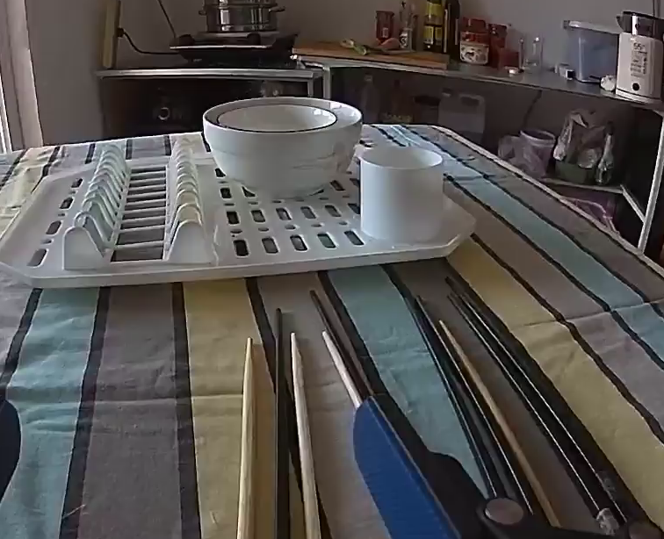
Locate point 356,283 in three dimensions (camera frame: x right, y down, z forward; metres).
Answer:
(0.017, 0.010, 0.386)

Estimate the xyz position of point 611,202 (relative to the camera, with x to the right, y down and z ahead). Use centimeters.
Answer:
(97.2, -21.3, 165.9)

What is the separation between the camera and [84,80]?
1.485m

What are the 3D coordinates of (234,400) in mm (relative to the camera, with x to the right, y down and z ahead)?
(-48, 68, 271)

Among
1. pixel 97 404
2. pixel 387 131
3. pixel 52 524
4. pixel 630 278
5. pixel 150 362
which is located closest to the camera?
pixel 52 524

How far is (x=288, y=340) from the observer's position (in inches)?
12.74

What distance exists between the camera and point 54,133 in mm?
1418

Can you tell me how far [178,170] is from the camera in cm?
49.3

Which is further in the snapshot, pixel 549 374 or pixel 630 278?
pixel 630 278

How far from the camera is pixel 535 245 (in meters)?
0.472

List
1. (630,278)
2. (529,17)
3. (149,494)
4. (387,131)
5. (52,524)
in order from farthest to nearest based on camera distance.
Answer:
(529,17) > (387,131) > (630,278) > (149,494) > (52,524)

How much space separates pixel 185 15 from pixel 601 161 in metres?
1.583

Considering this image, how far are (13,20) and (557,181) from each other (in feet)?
5.663

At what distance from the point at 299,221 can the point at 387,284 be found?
0.376 ft

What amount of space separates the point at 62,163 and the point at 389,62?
101.5 centimetres

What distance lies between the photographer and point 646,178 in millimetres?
1502

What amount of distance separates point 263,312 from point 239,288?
3.6cm

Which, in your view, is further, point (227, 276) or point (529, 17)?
point (529, 17)

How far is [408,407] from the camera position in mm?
277

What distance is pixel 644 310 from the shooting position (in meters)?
0.379

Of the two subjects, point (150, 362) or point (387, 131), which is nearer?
point (150, 362)

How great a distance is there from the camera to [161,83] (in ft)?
5.481

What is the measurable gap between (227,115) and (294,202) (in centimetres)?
11.7
